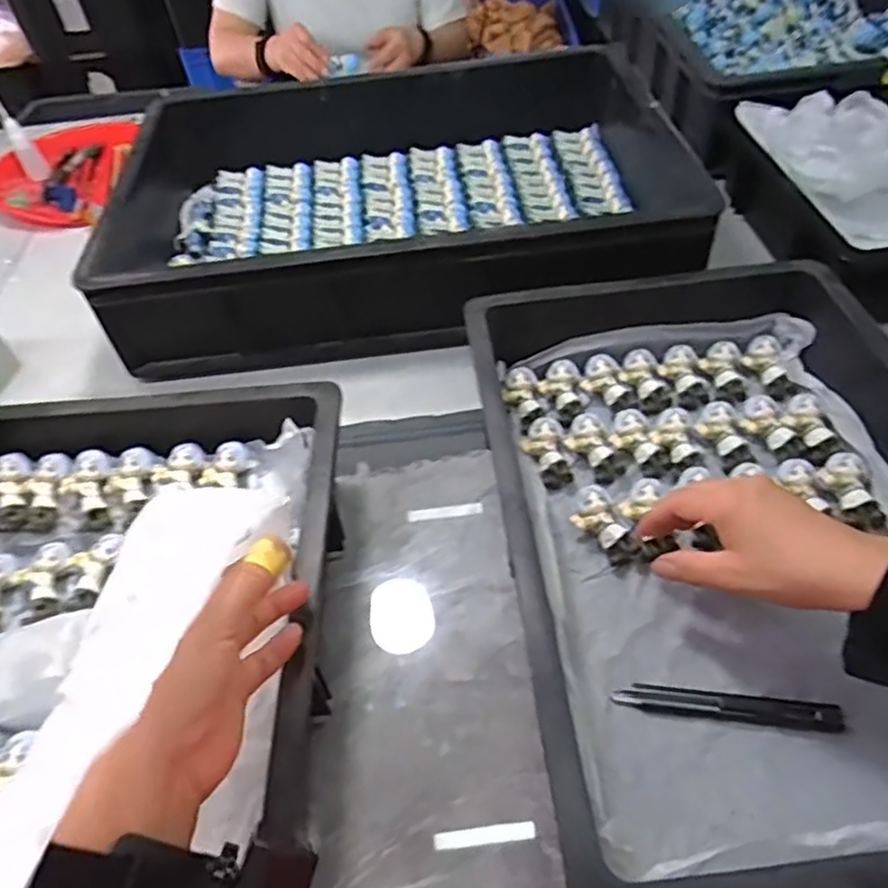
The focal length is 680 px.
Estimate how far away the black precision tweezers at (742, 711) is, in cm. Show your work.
Edges: (609, 695), (845, 722)
True size across the view ≈ 14.8 cm
Size in pixels = sqrt((845 - 609)^2 + (722 - 695)^2) = 238 px
Depth = focal length * true size / size in pixels = 680 * 14.8 / 238 = 42.3 cm
